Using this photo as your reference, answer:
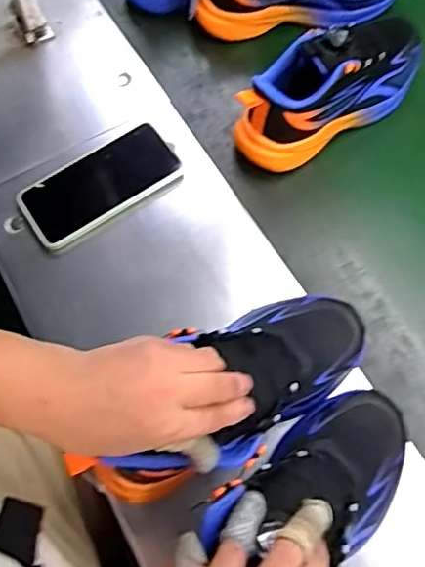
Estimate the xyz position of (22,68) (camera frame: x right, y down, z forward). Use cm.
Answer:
(-22.1, -25.0, 67.0)

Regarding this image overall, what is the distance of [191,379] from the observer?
37.0 centimetres

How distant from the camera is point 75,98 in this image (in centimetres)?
65.4

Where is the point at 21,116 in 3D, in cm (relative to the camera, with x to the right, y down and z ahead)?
(-21.3, -18.5, 64.3)

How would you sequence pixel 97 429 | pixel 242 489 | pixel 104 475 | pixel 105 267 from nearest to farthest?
pixel 97 429 → pixel 242 489 → pixel 104 475 → pixel 105 267

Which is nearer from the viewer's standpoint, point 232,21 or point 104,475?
point 104,475

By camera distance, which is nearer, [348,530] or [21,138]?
[348,530]

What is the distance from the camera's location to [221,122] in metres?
0.66

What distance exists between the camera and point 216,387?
0.38 metres

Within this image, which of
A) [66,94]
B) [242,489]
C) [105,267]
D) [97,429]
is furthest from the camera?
[66,94]

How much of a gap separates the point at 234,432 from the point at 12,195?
340mm

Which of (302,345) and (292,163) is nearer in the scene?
(302,345)

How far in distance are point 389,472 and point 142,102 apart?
44.2 cm

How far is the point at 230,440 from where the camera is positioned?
0.43m

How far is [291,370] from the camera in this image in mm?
462

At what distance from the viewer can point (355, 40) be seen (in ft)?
1.85

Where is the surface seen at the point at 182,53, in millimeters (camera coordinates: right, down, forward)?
(-37, -284, 712)

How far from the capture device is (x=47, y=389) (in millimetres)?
351

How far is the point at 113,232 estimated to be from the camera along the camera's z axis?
59.0 centimetres

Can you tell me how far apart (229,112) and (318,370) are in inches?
12.97

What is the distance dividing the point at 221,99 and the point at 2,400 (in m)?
0.45

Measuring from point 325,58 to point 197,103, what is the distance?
0.17 metres

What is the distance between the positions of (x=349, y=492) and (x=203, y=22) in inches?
20.94
